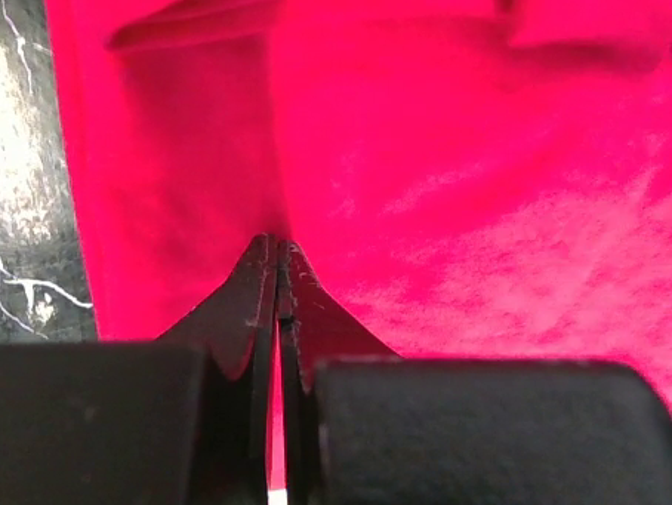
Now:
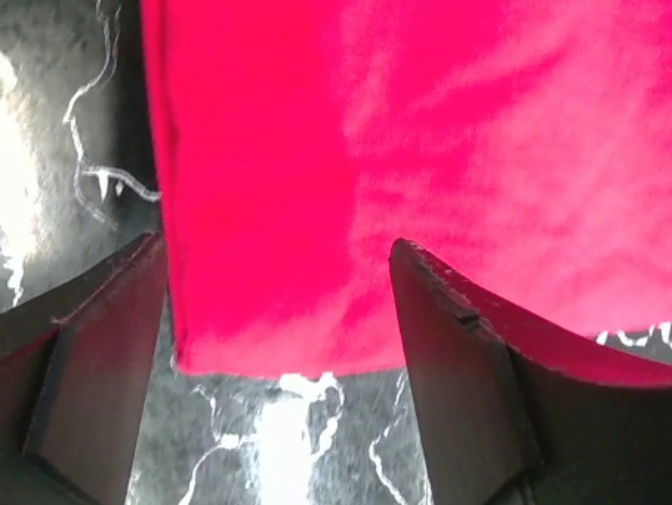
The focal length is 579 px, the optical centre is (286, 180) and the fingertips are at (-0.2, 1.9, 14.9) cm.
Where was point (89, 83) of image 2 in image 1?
[4, 189]
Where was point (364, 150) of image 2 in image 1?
[329, 256]
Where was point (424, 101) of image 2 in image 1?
[394, 206]
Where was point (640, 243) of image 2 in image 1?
[640, 341]
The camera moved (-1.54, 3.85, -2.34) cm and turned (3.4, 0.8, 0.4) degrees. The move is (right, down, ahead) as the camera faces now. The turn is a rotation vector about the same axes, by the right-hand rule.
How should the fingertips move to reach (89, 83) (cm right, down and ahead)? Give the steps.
Match in image 1: (4, 189)
Lens distortion: small
With the camera's turn undone = (4, 189) rotated by (-3.4, -0.8, -0.4) degrees = (-7, 226)
Parallax in y = 226 - 83 = 143 px
Pixels from centre = 226 - 180 = 46 px
Depth = (focal length * move down - pixels from centre * move ahead) / parallax = (579 * 3.85 - 46 * (-2.34)) / 143 = (2229.15 - (-107.64)) / 143 = 2336.79 / 143 = 16.3 cm
Right of the camera = (x - centre x) * depth / focal length = (89 - 286) * 16.3 / 579 = -5.5 cm
Down from the camera = (y - centre y) * depth / focal length = (83 - 180) * 16.3 / 579 = -2.7 cm
Offset = (right, down, depth) - fingertips = (-5.5, -2.7, 16.3) - (-0.2, 1.9, 14.9) = (-5.3, -4.6, 1.4) cm
Is that point where the fingertips would close? no
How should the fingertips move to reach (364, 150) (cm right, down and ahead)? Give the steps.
Match in image 1: (329, 256)
Lens distortion: small
With the camera's turn undone = (329, 256) rotated by (-3.4, -0.8, -0.4) degrees = (322, 291)
Parallax in y = 291 - 150 = 141 px
Pixels from centre = 291 - 180 = 111 px
Depth = (focal length * move down - pixels from centre * move ahead) / parallax = (579 * 3.85 - 111 * (-2.34)) / 141 = (2229.15 - (-259.74)) / 141 = 2488.89 / 141 = 17.7 cm
Right of the camera = (x - centre x) * depth / focal length = (364 - 286) * 17.7 / 579 = 2.4 cm
Down from the camera = (y - centre y) * depth / focal length = (150 - 180) * 17.7 / 579 = -0.9 cm
Offset = (right, down, depth) - fingertips = (2.4, -0.9, 17.7) - (-0.2, 1.9, 14.9) = (2.6, -2.8, 2.8) cm
Is that point where the fingertips would close? no
